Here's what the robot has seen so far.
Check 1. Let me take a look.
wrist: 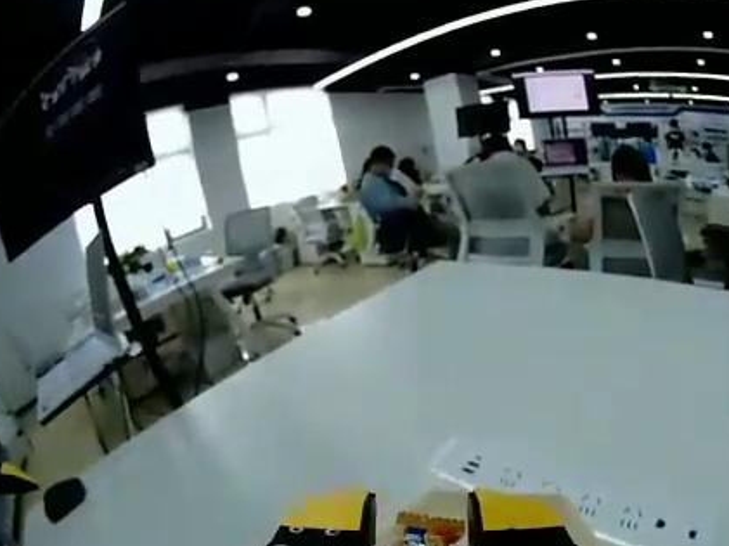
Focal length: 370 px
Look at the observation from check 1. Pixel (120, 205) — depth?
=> 3.67 meters.
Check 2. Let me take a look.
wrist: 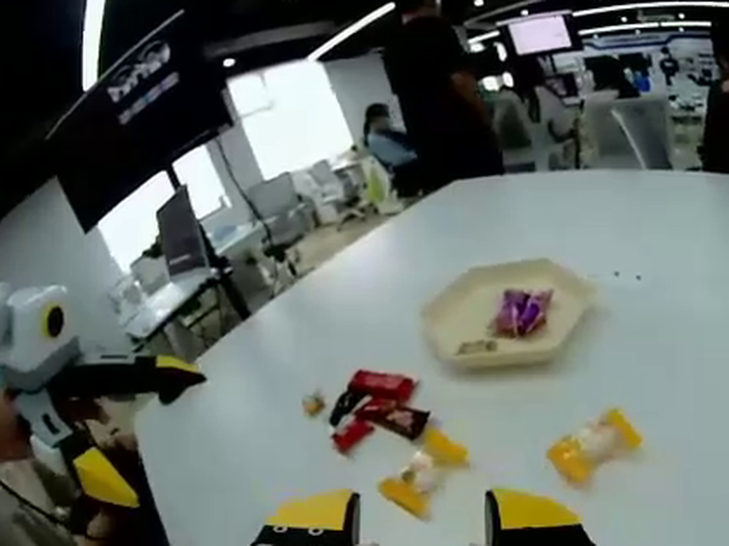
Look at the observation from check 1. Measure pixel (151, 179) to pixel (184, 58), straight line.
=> 1.60 meters.
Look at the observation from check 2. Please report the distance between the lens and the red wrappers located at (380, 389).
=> 0.39 meters.
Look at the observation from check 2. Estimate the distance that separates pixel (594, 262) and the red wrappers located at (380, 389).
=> 0.35 meters.
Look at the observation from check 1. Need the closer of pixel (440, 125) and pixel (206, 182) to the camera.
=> Pixel (206, 182).
